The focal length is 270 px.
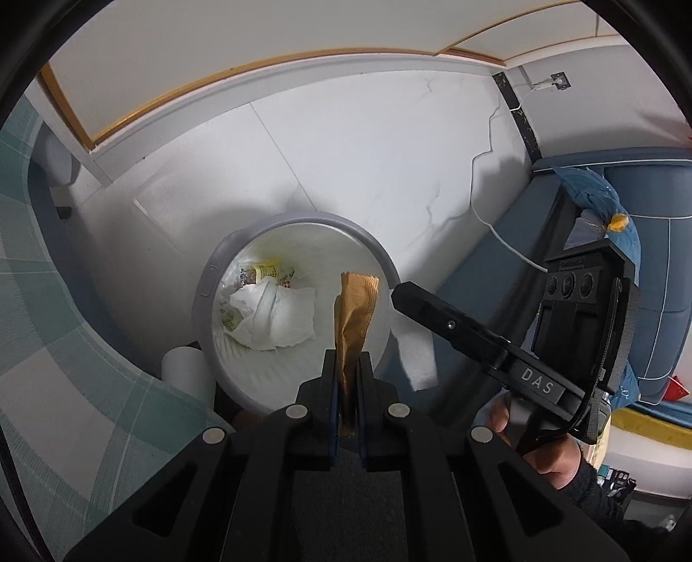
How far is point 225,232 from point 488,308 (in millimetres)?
491

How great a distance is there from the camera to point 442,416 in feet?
1.106

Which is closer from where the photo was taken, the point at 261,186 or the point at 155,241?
the point at 155,241

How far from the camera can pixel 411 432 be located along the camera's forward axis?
67mm

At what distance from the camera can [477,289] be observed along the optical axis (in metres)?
0.528

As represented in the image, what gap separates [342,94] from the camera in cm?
47.8

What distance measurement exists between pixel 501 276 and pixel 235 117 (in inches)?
24.46

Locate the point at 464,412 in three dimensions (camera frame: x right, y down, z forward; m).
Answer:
(0.170, 0.166, 0.325)

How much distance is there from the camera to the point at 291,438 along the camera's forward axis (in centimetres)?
6.8

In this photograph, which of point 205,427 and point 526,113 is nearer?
point 205,427

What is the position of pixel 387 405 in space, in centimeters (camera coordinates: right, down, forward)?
(1.4, 3.7, 8.2)

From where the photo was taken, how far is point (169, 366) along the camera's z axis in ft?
0.798

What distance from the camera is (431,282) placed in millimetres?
651

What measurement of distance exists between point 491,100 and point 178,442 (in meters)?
1.420

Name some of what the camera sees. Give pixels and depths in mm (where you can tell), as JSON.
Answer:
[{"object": "white cable", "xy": [490, 132]}, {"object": "round grey bin", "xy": [299, 223], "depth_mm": 232}, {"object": "brown-gold wrapper", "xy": [357, 311], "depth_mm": 102}, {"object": "white paper roll", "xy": [188, 368], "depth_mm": 259}, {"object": "blue sofa", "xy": [649, 260]}, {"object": "green-and-white checked cloth", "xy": [56, 324]}]

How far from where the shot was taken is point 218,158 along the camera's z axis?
377mm

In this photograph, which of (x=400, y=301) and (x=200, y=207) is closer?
(x=400, y=301)

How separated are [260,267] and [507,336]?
0.418 m
